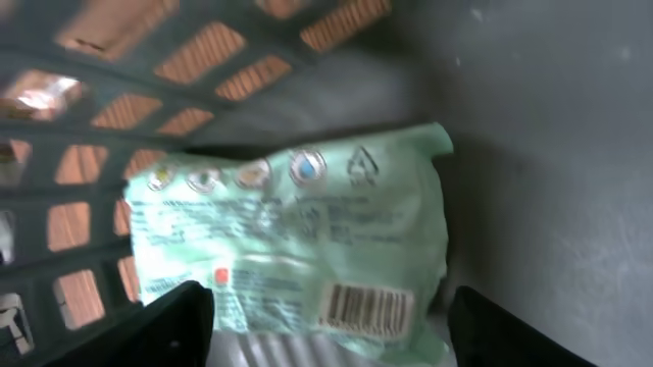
The gap between the jaw tips and the pale green packet is about 0.024 m.
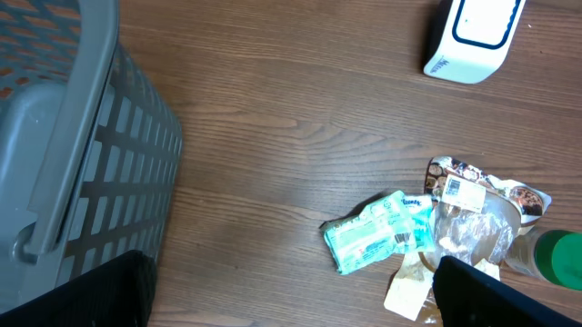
The gap between the jaw tips and the grey basket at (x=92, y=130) is about 0.132 m.
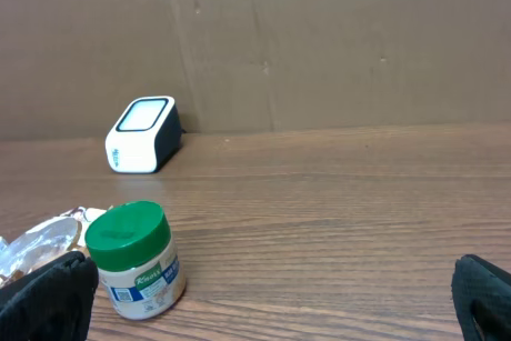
The gap between the jaw tips and the green-lidded jar is about 0.235 m.
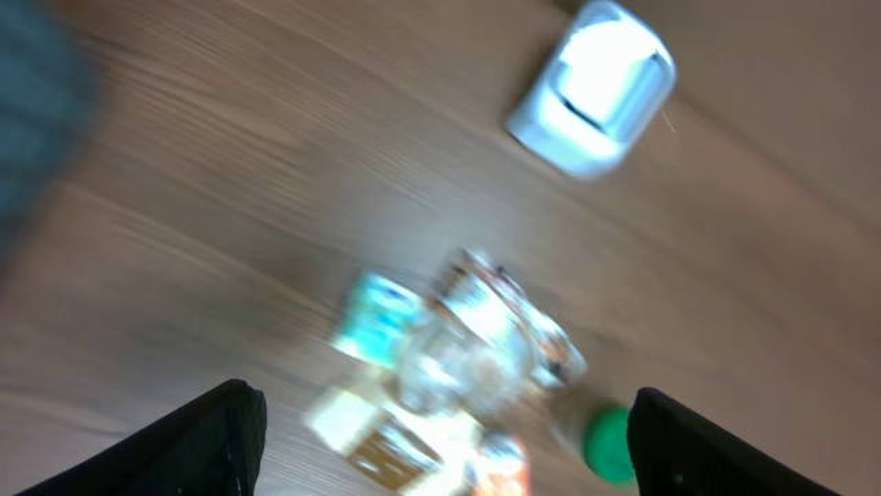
The gap between the jaw tips and the pale green packet is about 0.302 m.
